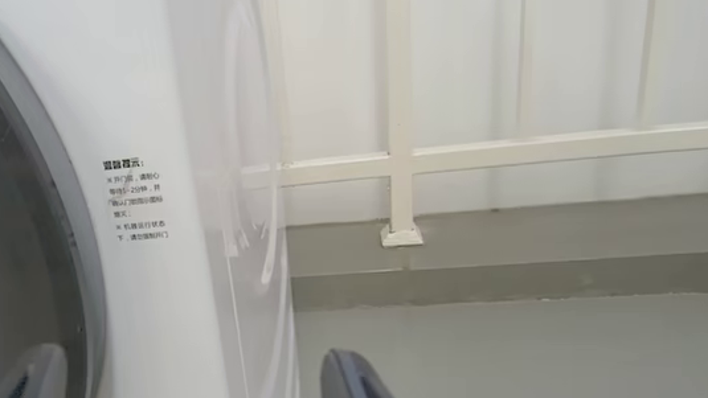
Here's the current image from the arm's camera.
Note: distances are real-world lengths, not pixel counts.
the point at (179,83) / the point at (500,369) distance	81.1 cm.
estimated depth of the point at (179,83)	31.1 cm.
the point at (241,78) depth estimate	49.4 cm.
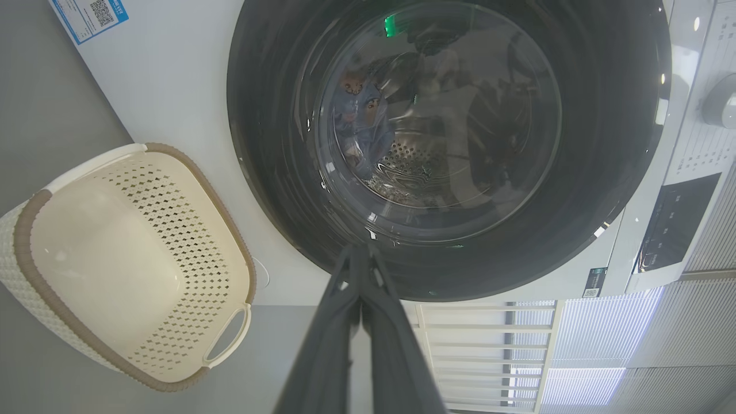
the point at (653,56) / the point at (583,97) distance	6.0 cm.
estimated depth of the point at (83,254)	36.5 cm.
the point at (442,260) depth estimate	41.0 cm.
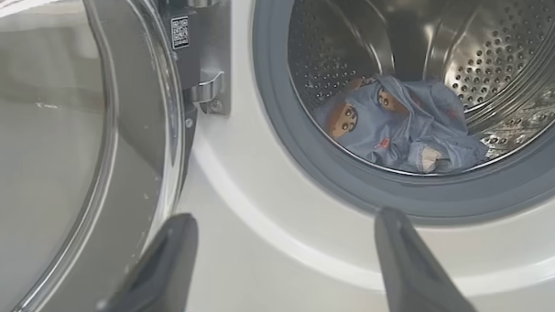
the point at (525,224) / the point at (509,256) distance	3.9 cm.
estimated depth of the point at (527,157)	42.2 cm.
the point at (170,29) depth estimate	29.6 cm.
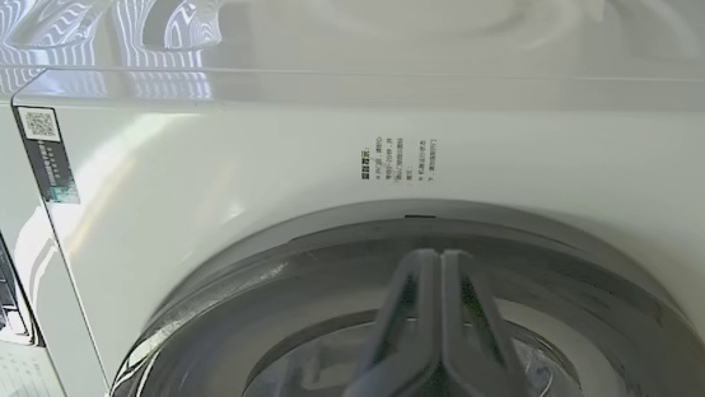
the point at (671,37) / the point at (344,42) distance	24.7 cm.
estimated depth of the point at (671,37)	44.0 cm.
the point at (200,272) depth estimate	42.3 cm.
